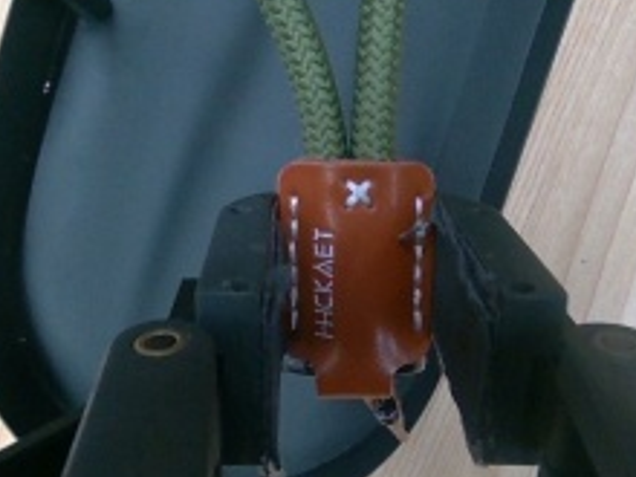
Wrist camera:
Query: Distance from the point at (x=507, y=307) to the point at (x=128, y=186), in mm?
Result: Around 164 millimeters, point to point.
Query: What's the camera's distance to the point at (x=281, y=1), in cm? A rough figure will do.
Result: It's about 10 centimeters away.
